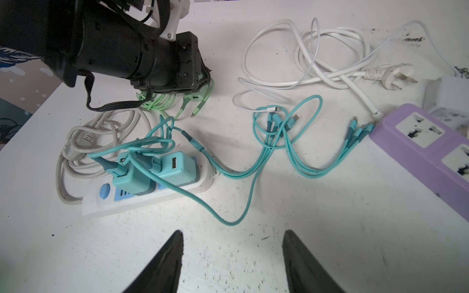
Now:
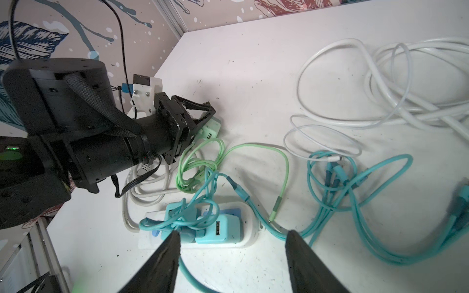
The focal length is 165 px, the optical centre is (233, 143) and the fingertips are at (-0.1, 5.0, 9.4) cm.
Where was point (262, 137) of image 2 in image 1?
[215, 101]
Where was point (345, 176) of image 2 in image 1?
[279, 120]
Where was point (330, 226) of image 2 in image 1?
[271, 162]
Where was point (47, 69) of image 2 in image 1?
out of view
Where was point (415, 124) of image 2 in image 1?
[325, 80]
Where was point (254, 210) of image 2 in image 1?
[208, 158]
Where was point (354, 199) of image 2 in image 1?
[286, 137]
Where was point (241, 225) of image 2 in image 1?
[196, 167]
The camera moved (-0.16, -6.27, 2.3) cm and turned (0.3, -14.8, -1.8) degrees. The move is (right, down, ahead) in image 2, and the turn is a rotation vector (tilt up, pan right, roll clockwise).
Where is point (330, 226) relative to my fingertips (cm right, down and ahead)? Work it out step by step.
Same point in image 1: (271, 162)
Lens distortion: small
Corrected for the turn = (271, 162) rotated by (-0.3, 14.8, 1.8) degrees = (319, 167)
Disparity in y = 167 - 226 = -59 px
Pixels from centre = 167 - 143 = 24 px
Depth = (focal length * move down - pixels from centre * move ahead) / disparity = (165 * (-6.27) - 24 * 2.3) / (-59) = (-1034.55 - 55.2) / (-59) = -1089.75 / (-59) = 18.5 cm
Right of the camera: about 10.9 cm
Down from the camera: about 8.7 cm
Offset = (right, down, depth) - fingertips = (10.9, 8.7, 18.5) - (-0.1, 5.0, 9.4) = (11.0, 3.7, 9.1) cm
Would closing now pinch that exact spot? no
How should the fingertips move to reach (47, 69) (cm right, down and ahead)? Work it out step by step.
Same point in image 1: out of view, so can't triangulate
Depth: about 13.2 cm
Right of the camera: about -15.0 cm
Down from the camera: about -5.6 cm
Offset = (right, down, depth) - fingertips = (-15.0, -5.6, 13.2) - (-0.1, 5.0, 9.4) = (-14.9, -10.6, 3.8) cm
Would closing now pinch that exact spot? no
